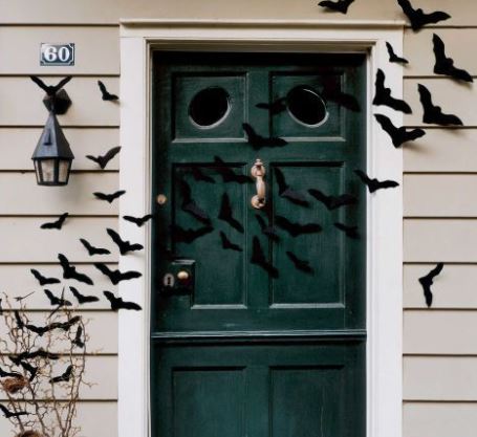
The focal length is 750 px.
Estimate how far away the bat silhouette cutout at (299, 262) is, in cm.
356.8
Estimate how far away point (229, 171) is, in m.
3.57
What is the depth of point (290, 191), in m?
3.57
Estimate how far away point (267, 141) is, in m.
3.56
